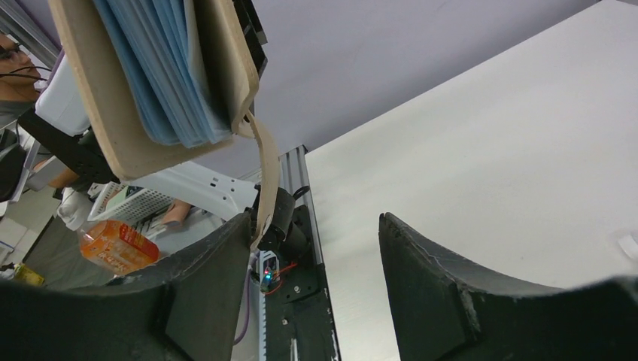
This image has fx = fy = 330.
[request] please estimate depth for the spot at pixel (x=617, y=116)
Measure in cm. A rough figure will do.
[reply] Maybe 47 cm.
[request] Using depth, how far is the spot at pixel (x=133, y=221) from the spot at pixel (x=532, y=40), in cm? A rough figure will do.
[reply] I'd say 112 cm.
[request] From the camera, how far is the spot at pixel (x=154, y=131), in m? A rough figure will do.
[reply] That's 0.09 m.
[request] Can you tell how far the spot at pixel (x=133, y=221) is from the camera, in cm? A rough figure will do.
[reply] Maybe 97 cm.
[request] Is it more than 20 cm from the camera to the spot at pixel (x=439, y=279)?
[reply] No
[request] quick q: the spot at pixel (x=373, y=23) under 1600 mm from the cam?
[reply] Yes
